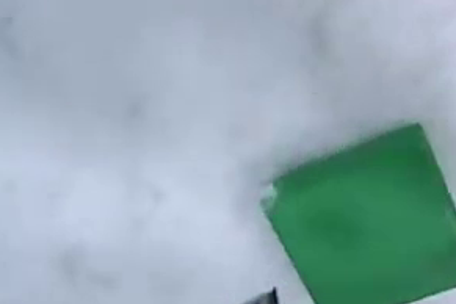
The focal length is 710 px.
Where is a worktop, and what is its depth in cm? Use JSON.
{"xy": [11, 130], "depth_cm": 14.2}
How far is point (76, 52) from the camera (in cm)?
13.4
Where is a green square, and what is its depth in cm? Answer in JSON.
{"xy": [370, 224], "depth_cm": 14.0}
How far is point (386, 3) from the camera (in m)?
0.129
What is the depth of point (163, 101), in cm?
13.8
